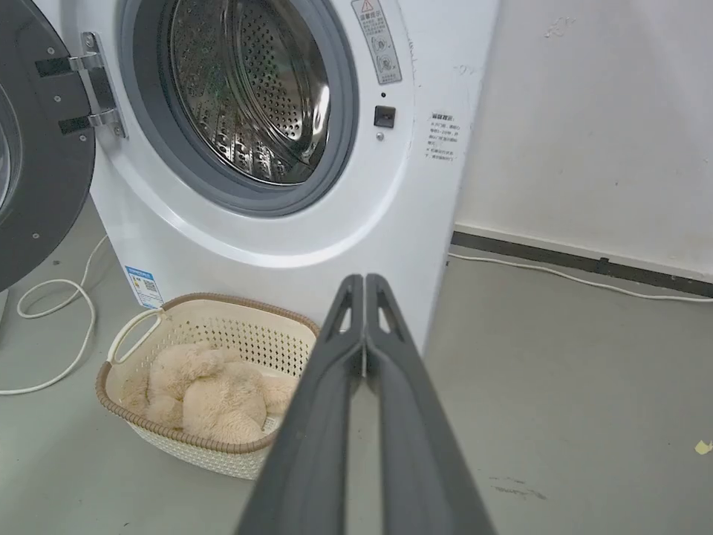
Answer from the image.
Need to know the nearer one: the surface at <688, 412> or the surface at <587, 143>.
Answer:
the surface at <688, 412>
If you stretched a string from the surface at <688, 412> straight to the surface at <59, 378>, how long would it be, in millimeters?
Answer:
approx. 1178 mm
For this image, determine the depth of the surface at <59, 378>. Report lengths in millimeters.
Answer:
approx. 674 mm
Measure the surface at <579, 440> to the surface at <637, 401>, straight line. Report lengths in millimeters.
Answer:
approx. 164 mm
